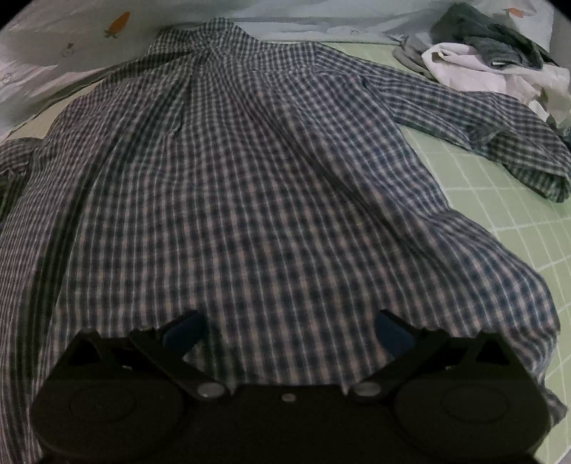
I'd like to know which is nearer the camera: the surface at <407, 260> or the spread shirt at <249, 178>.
surface at <407, 260>
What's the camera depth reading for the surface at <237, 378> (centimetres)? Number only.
13.3
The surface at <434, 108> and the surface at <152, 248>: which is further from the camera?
surface at <434, 108>
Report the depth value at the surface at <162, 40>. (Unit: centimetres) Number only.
31.9
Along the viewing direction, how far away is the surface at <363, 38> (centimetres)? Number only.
37.4
